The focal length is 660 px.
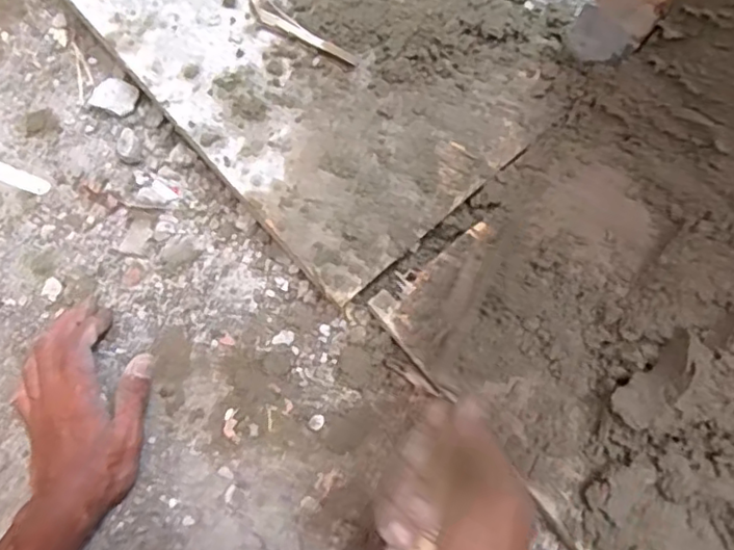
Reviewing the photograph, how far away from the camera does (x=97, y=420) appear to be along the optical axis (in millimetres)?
518

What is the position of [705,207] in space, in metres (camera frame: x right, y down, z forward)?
(0.280, -0.057, 0.564)

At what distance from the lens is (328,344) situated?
22.64 inches

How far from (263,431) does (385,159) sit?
0.26 metres

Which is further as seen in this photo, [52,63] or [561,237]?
[52,63]

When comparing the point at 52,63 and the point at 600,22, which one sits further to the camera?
the point at 52,63

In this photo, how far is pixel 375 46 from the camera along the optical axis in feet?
1.94

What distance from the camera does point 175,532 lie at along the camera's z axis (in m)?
0.54

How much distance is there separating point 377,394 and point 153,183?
0.943ft

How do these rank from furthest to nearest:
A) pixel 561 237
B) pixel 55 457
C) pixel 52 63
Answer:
pixel 52 63 → pixel 561 237 → pixel 55 457

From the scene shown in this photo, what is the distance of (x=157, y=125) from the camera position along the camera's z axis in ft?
2.02

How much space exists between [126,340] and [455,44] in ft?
1.30

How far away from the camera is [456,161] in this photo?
580 mm

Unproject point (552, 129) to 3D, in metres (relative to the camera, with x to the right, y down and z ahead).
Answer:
(0.163, -0.129, 0.590)

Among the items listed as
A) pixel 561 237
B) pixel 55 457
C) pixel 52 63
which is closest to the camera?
pixel 55 457

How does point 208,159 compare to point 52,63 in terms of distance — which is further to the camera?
point 52,63

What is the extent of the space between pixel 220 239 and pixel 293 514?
0.812 feet

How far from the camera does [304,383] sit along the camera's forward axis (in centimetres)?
57.0

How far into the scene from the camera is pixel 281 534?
1.766 feet

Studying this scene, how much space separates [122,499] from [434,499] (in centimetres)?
28.2

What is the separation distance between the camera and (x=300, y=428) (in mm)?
560

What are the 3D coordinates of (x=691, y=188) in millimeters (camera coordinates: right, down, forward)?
(271, -73, 569)

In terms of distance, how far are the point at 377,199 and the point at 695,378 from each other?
0.895 feet
